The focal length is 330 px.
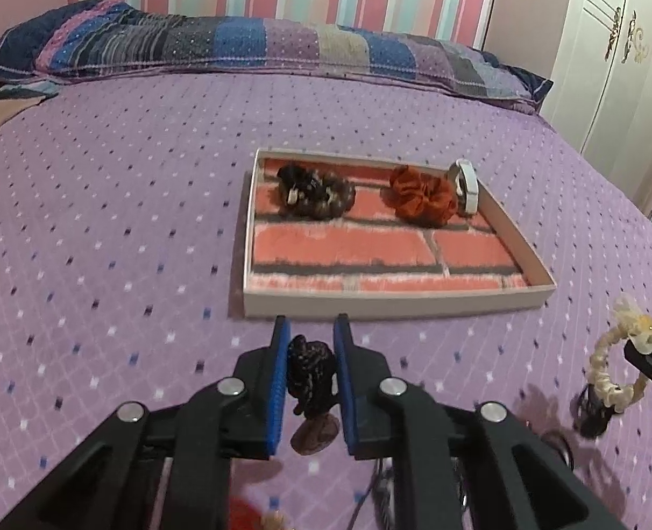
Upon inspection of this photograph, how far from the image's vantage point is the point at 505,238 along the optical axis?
40.2cm

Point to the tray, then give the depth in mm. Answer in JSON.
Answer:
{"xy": [543, 280], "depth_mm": 331}

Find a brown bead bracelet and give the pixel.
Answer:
(317,196)

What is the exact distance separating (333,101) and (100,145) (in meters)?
0.529

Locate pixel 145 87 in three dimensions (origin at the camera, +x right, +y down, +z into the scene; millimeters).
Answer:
(-477, -463, 690)

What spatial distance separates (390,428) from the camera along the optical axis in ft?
0.229

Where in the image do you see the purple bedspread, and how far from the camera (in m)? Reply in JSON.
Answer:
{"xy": [67, 261], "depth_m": 0.265}

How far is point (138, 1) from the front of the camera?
102.0 centimetres

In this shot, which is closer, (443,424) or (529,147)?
(443,424)

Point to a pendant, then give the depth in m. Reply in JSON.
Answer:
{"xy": [309, 379], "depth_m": 0.109}

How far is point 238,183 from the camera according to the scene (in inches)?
16.03

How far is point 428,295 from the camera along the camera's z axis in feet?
0.901

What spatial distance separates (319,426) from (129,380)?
0.172 meters

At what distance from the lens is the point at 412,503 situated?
0.045 metres

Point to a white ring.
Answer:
(465,185)

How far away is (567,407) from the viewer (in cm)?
23.3

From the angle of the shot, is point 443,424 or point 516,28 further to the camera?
point 516,28

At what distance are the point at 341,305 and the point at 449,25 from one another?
1774 mm

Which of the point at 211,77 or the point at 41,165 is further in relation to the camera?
the point at 211,77

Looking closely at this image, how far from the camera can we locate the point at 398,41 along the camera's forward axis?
3.175 feet

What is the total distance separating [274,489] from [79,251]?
0.293m

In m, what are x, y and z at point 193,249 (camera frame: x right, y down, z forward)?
(-0.132, -0.014, 0.313)

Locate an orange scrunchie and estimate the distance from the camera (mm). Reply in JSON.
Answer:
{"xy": [419, 196], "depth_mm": 397}
